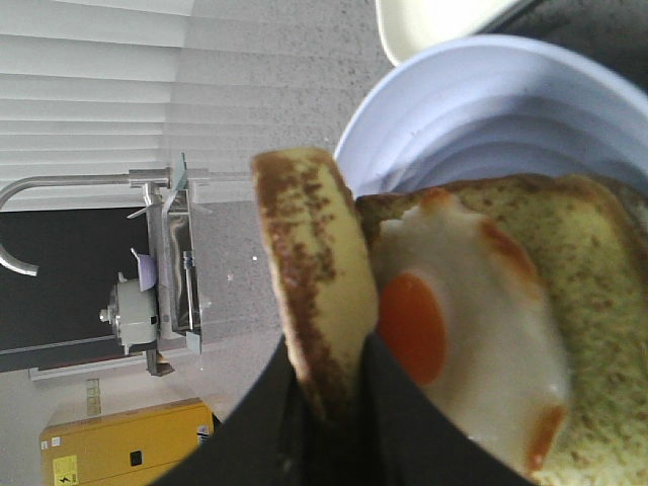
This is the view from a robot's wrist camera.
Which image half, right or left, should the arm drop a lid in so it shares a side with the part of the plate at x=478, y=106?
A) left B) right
B

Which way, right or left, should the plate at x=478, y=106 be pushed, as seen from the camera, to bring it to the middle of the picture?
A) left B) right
A

